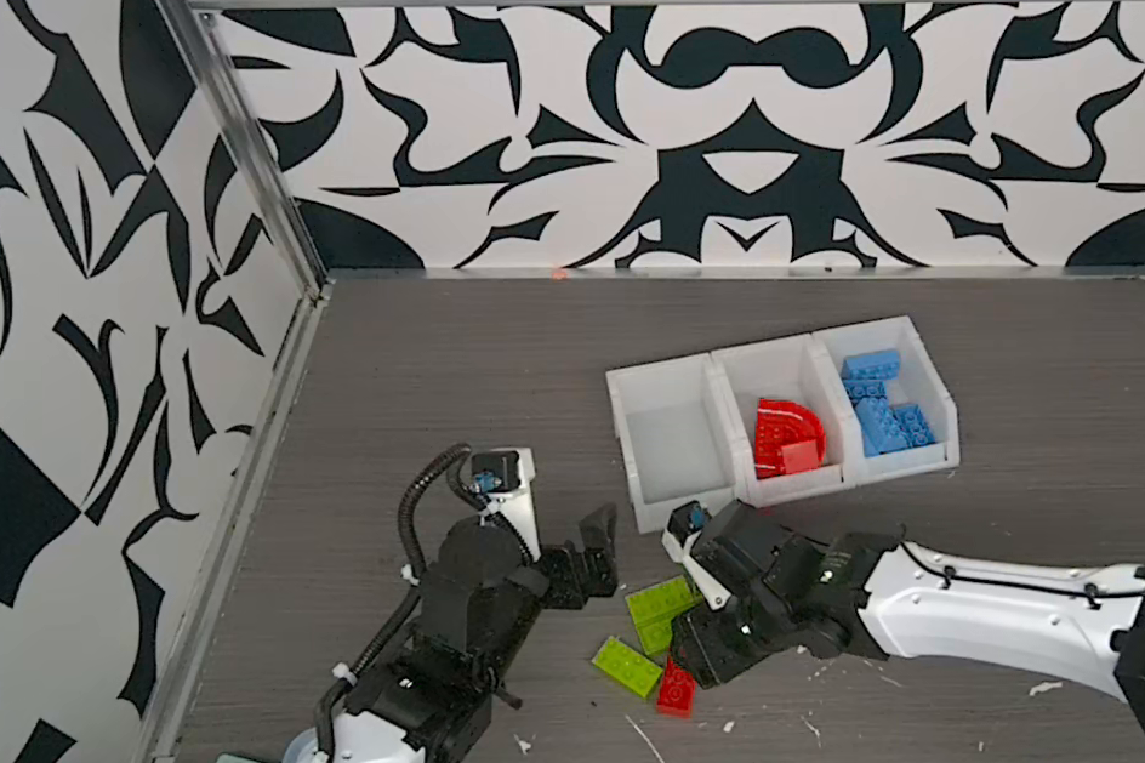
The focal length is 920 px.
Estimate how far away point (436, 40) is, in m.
1.026
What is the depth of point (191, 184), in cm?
102.3
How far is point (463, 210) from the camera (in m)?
1.204
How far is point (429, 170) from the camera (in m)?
1.149
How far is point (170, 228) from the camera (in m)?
0.967
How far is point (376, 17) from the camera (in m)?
1.005
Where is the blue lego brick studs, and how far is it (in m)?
(861, 375), 1.104 m
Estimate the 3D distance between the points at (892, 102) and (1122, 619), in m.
0.753
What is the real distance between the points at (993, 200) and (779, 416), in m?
0.433
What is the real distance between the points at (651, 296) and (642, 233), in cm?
8.6
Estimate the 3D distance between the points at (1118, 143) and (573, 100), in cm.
67.8
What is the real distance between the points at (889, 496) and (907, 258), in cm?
40.8
